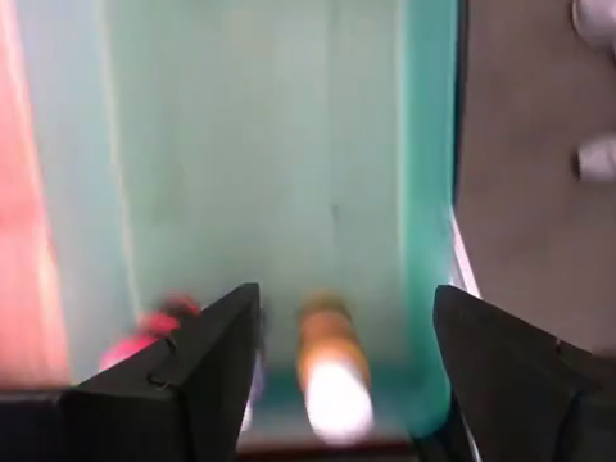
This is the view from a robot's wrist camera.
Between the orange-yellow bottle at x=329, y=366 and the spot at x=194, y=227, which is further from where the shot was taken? The spot at x=194, y=227.
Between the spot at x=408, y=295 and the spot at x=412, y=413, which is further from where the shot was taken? The spot at x=408, y=295.
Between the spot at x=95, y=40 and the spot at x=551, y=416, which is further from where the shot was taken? The spot at x=95, y=40.
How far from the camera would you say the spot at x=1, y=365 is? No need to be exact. 27 cm.
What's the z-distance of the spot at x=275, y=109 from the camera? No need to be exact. 25 cm.
